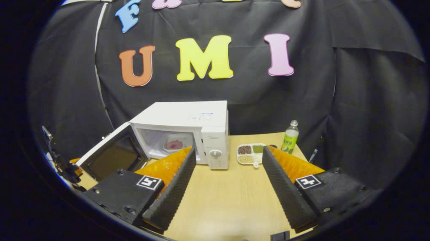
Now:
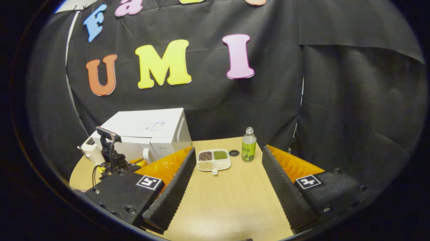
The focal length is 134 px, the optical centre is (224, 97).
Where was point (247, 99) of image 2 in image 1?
[285, 96]
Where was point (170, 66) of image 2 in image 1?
[212, 60]
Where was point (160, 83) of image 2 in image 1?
[201, 76]
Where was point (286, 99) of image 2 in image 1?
[319, 98]
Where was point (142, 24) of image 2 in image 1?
[183, 17]
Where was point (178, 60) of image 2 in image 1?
[221, 55]
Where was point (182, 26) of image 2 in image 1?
[224, 22]
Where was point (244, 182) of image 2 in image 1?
hidden
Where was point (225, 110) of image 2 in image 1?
[264, 106]
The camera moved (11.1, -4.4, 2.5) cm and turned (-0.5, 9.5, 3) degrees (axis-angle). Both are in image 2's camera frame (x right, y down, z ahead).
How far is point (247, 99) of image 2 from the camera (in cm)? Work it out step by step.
Match in image 1: (285, 96)
Lens distortion: too large to triangulate
Depth ≈ 84.4 cm
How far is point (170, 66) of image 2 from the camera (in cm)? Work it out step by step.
Match in image 1: (212, 60)
Lens distortion: too large to triangulate
Depth ≈ 74.4 cm
